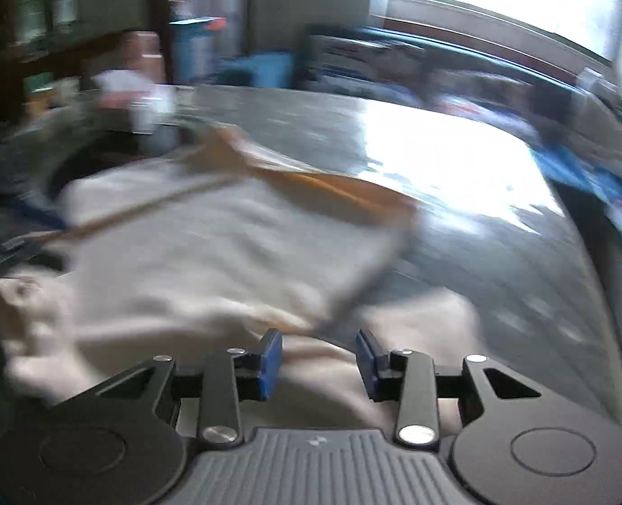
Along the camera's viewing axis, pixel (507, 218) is 32.1 centimeters out.
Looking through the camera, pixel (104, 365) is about 16.9 centimeters away.
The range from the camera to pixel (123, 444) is 4.7 centimeters.
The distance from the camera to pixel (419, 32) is 172.3 centimeters.
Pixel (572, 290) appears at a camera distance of 24.4 centimeters.
